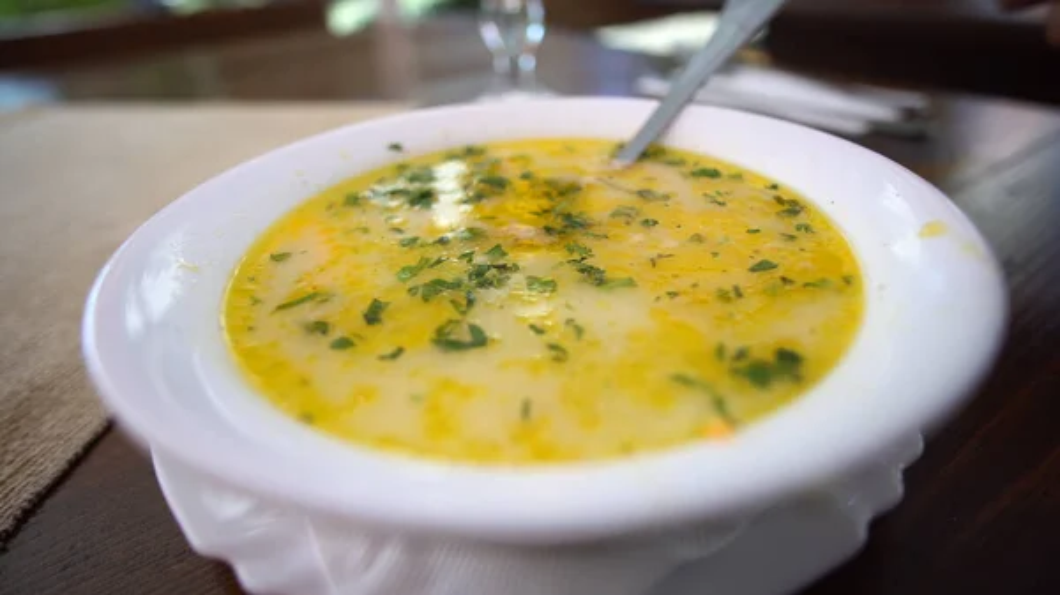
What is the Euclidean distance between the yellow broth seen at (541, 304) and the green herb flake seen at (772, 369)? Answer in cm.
Around 7.1 cm

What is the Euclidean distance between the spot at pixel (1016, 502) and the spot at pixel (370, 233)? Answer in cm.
Around 21.7 cm

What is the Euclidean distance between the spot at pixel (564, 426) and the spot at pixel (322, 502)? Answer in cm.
Around 6.5 cm

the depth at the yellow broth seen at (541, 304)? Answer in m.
Around 0.301 m

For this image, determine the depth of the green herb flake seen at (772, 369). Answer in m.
Around 0.264 m

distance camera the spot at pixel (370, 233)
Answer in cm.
Around 36.2 cm

